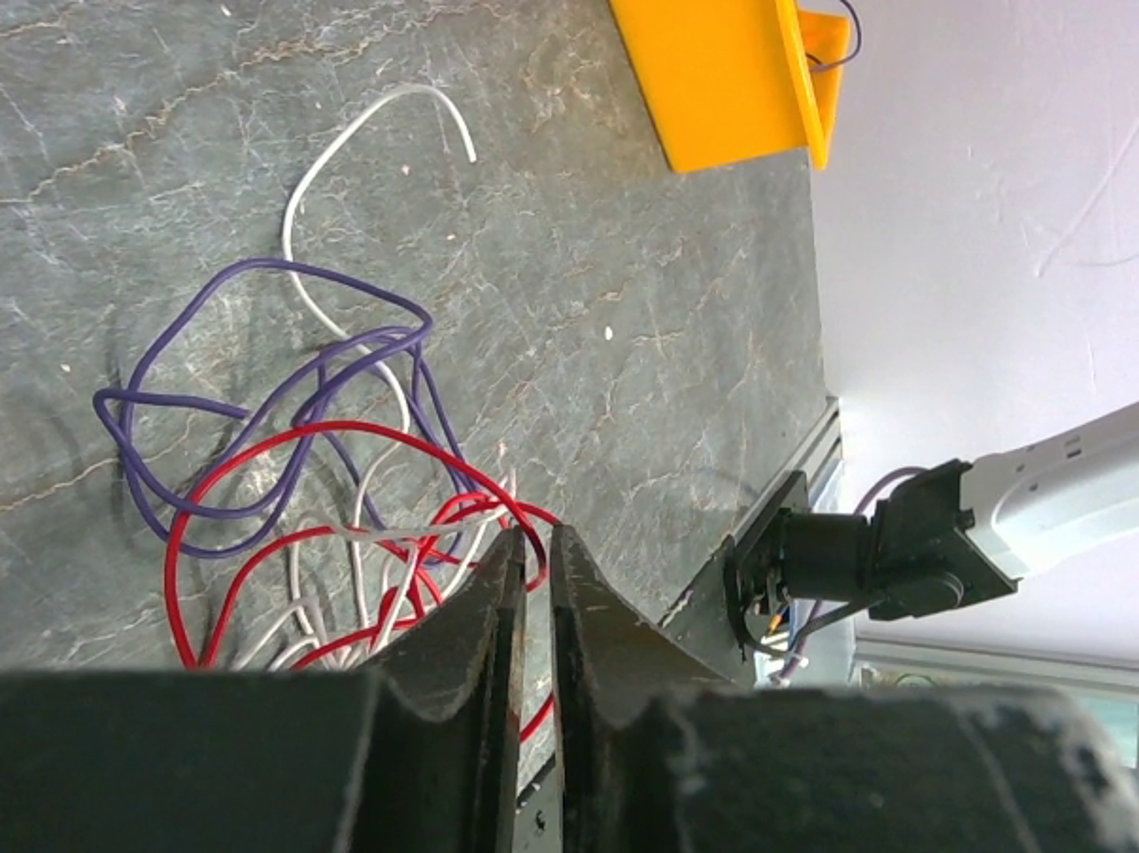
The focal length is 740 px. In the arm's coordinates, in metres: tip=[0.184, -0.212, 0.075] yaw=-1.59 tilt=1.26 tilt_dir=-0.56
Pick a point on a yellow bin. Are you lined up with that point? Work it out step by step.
Yellow bin: pixel (730, 85)
Going straight down, the gripper lands at: (307, 543)
Error right in the picture ≈ 0.192 m
Error up in the picture ≈ 0.203 m
Picture right, in the arm's axes = (cos(yaw), sin(yaw)) = (cos(-1.59), sin(-1.59)) = (-0.019, -1.000)
Picture up, in the arm's axes = (-sin(yaw), cos(yaw)) = (1.000, -0.019)
Move = error right × picture right + error up × picture up = 0.192 × (-0.019, -1.000) + 0.203 × (1.000, -0.019) = (0.199, -0.196) m
Target = tip + move = (0.184, -0.212) + (0.199, -0.196) = (0.383, -0.408) m
Distance to move = √(0.199² + (-0.196)²) = 0.279 m
Lined up (within 0.02 m)? 0.279 ≥ 0.02, so no
